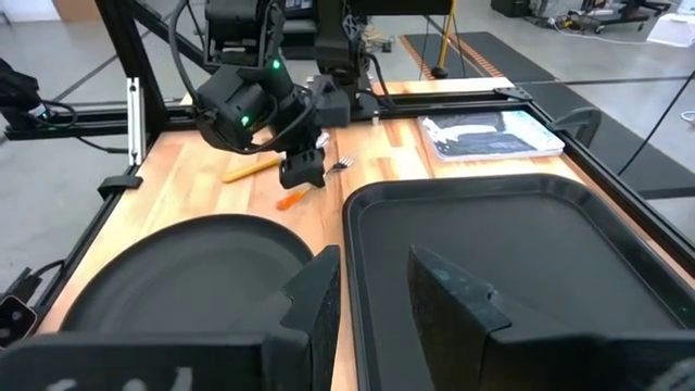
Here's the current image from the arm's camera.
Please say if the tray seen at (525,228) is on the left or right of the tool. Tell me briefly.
Right, as far as I can tell.
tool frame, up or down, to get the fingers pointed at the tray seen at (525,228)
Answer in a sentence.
It's down in the gripper's frame.
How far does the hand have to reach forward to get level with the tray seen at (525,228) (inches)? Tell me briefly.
Looks like 13.0 inches.
